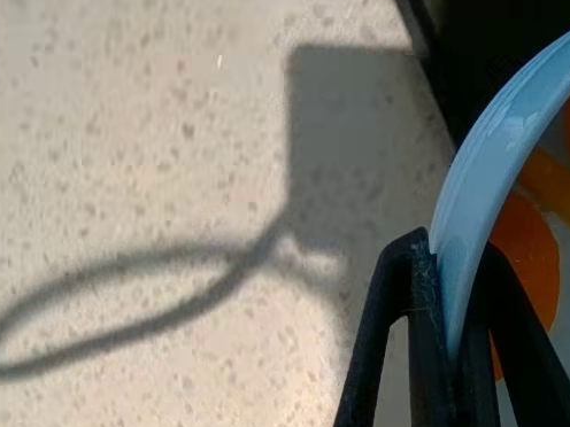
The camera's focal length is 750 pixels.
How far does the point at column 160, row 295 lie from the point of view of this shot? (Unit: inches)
Estimated at 9.6 in.
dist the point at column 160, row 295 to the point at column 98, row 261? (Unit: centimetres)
Best guess: 2.3 cm.
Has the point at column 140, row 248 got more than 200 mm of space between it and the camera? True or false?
True
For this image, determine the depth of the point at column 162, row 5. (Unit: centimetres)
It's 22.3 cm away.
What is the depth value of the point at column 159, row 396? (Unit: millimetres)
That's 253 mm.
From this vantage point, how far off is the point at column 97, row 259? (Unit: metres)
0.246 m, roughly.
